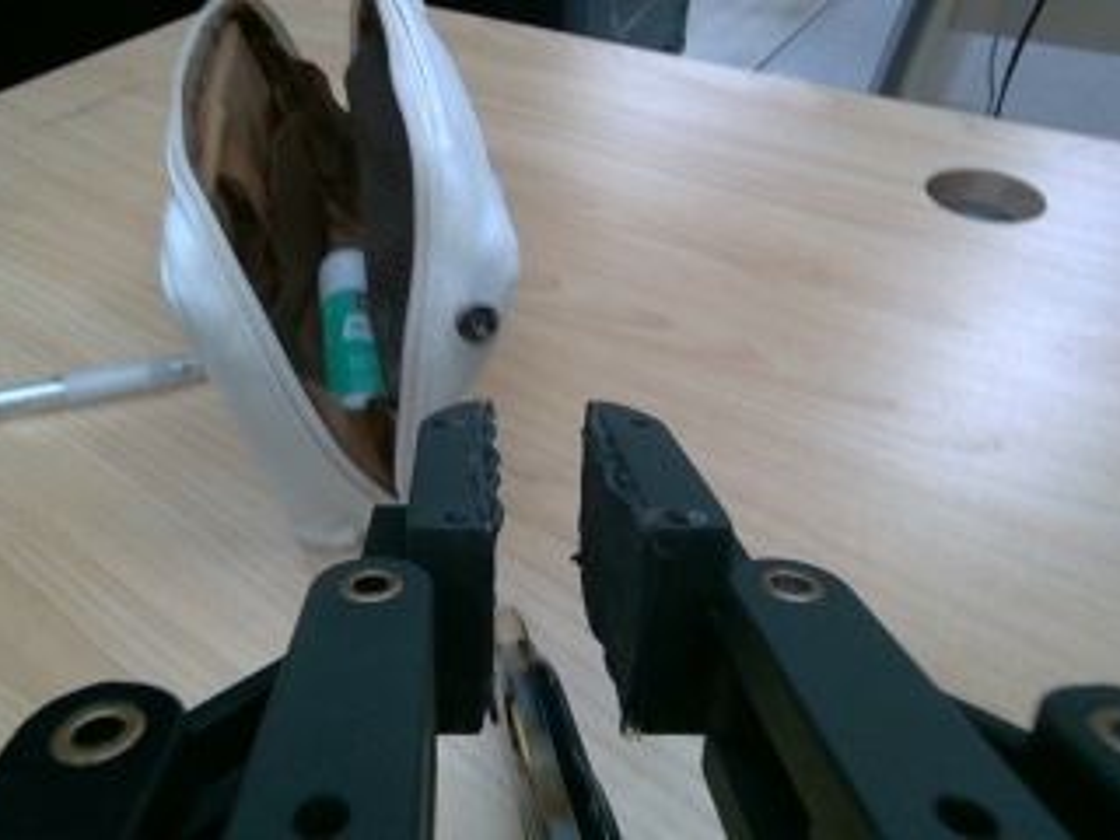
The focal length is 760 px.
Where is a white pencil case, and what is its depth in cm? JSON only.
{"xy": [250, 176], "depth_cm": 22.2}
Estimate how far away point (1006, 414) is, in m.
0.26
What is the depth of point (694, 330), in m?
0.29
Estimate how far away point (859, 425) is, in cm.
25.5
